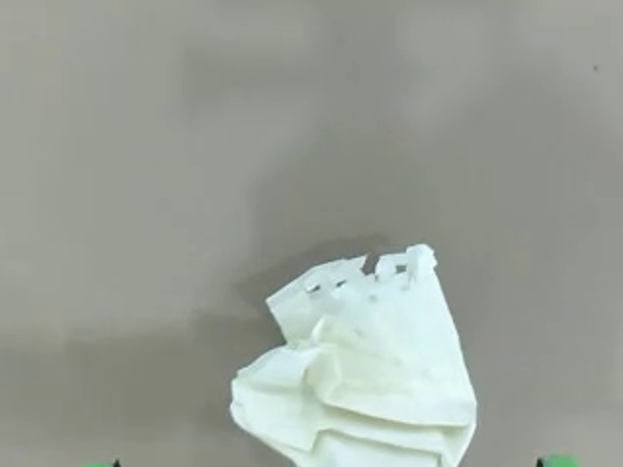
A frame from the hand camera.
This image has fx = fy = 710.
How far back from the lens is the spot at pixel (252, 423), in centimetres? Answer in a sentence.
The depth at the spot at pixel (252, 423) is 17.2 centimetres.
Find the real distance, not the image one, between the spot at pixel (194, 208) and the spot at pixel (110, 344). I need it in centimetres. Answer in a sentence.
The real-world distance between the spot at pixel (194, 208) and the spot at pixel (110, 344) is approximately 4.6 centimetres.
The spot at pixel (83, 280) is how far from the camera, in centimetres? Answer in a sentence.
From the viewpoint of this photo, the spot at pixel (83, 280) is 19.0 centimetres away.
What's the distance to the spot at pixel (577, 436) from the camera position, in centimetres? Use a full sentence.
The distance from the camera to the spot at pixel (577, 436) comes out to 19.3 centimetres.
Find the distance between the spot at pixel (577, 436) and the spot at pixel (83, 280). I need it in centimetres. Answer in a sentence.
From the spot at pixel (577, 436) to the spot at pixel (83, 280) it is 14.9 centimetres.
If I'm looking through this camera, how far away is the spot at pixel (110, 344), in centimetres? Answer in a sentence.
The depth at the spot at pixel (110, 344) is 19.3 centimetres.
